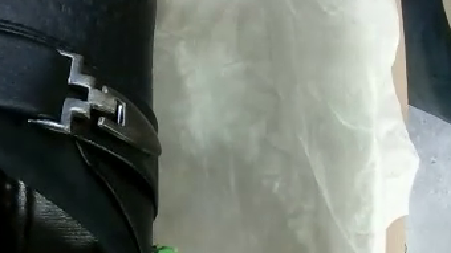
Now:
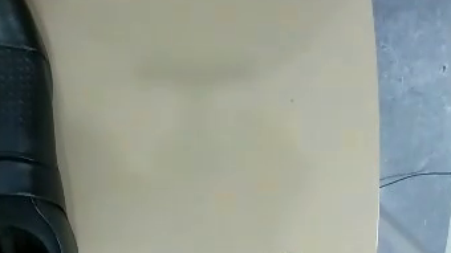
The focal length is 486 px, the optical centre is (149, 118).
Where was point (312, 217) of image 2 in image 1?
out of view
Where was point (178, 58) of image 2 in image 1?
out of view
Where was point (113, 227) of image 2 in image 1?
out of view
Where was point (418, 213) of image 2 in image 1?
out of view
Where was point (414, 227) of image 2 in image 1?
out of view
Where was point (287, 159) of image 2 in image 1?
out of view
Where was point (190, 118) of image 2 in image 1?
out of view
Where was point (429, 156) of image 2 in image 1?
out of view
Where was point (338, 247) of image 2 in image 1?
out of view
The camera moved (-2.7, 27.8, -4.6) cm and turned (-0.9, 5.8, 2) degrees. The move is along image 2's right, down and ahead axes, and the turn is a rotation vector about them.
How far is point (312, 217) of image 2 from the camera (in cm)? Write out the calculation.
Match in image 1: out of view, so can't triangulate
Depth ~ 40.9 cm
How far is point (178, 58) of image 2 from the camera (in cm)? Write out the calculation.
Match in image 1: out of view, so can't triangulate
Depth ~ 36.1 cm
